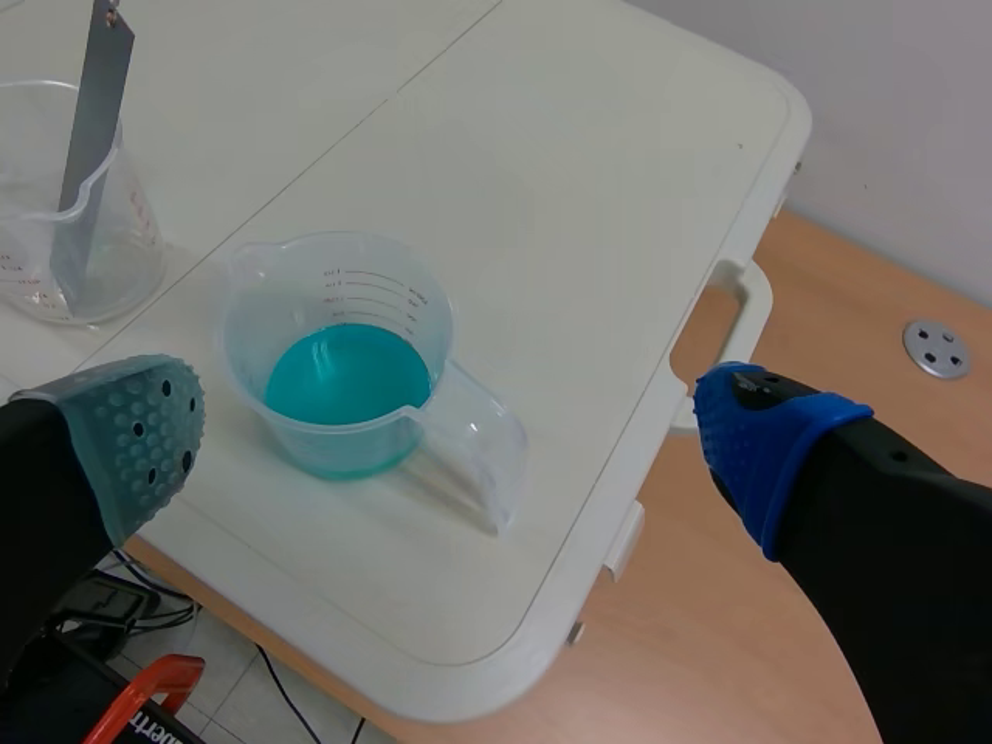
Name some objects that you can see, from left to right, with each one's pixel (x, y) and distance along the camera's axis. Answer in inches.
1. clear plastic beaker: [95, 259], 11.5 in
2. clear plastic measuring cup: [281, 295], 10.8 in
3. round metal desk grommet: [933, 346], 28.8 in

